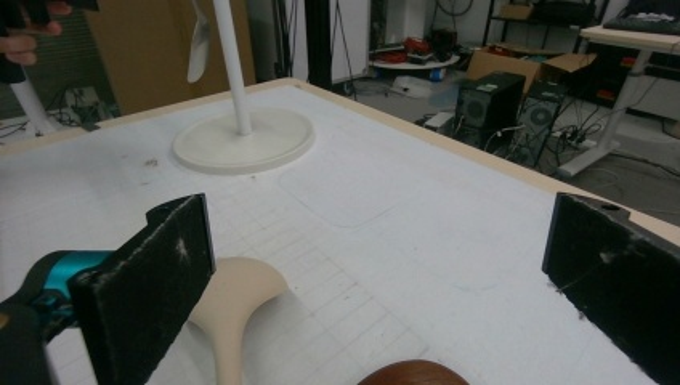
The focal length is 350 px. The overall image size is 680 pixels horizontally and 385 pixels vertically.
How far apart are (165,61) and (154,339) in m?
1.97

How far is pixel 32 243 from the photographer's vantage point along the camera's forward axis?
0.35m

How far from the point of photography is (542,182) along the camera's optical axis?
0.43m

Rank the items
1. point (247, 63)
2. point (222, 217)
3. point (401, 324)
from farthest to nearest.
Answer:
point (247, 63) → point (222, 217) → point (401, 324)

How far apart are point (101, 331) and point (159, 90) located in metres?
1.99

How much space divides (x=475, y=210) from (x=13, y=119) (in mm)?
2715

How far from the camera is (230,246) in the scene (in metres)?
0.34

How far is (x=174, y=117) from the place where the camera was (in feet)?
2.04

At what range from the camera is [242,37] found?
1909 mm

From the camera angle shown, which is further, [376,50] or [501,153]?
[376,50]

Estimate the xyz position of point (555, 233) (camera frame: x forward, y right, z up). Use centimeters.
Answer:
(8.1, 5.0, -1.0)

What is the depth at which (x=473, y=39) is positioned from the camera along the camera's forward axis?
3.10 m

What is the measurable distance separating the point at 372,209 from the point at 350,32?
2287mm

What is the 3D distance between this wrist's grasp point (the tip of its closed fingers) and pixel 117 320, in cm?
7.4

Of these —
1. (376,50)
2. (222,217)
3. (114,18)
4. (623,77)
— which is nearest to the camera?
(222,217)

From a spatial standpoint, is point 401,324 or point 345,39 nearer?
point 401,324

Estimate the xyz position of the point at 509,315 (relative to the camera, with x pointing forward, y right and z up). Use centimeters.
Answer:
(27.4, 13.3, -9.8)

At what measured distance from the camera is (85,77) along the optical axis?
2.12m

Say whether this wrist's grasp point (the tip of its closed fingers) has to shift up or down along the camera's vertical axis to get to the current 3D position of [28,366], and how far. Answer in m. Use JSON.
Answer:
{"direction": "down", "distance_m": 0.017}

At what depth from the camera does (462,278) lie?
1.003ft

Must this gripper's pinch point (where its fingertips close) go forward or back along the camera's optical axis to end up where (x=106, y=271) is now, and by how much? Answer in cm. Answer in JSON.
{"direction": "back", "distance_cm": 5.9}

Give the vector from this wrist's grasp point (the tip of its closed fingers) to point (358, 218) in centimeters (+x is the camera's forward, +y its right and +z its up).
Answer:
(26.3, 1.0, -2.3)

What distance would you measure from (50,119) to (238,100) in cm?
215.4

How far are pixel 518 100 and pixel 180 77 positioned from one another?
1729 mm

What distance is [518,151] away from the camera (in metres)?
1.66

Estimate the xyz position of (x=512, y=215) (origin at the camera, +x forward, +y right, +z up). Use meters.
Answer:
(0.378, 0.187, -0.026)
